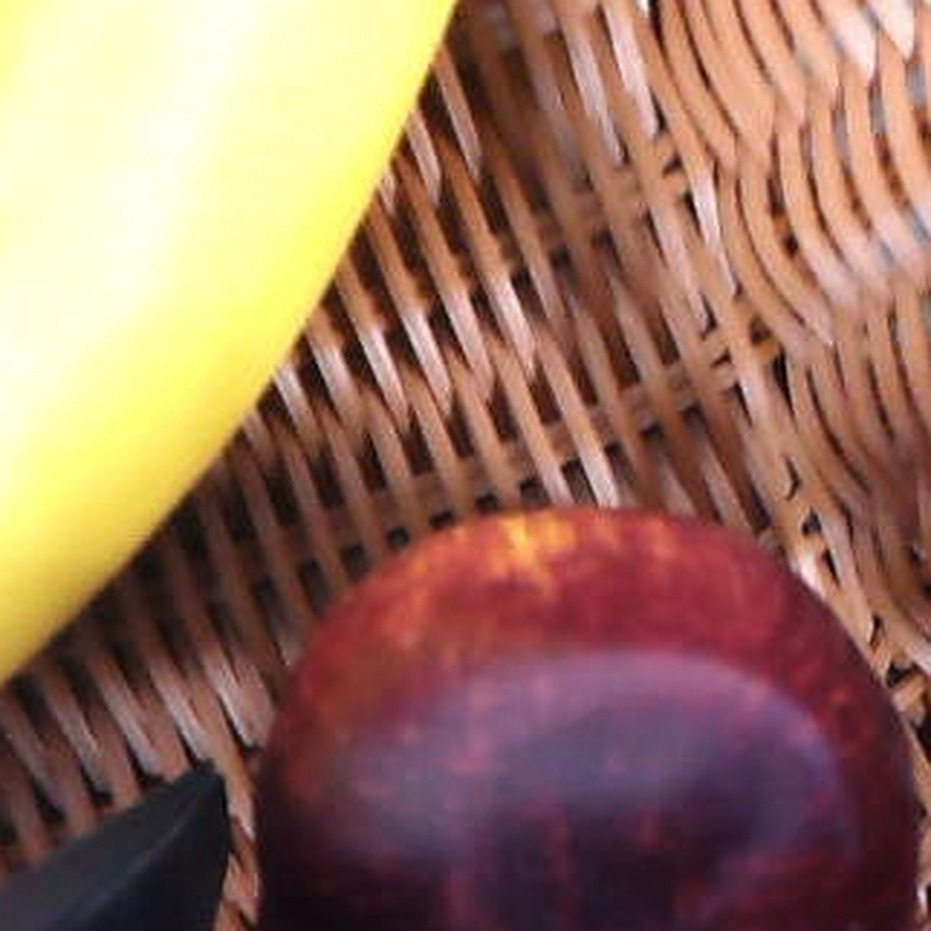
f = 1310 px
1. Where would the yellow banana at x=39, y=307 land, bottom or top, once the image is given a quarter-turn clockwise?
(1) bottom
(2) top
(2) top
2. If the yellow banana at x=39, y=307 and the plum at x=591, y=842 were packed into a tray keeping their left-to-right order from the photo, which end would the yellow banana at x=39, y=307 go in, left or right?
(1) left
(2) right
(1) left
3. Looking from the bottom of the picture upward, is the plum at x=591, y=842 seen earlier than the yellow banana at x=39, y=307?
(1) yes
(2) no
(1) yes
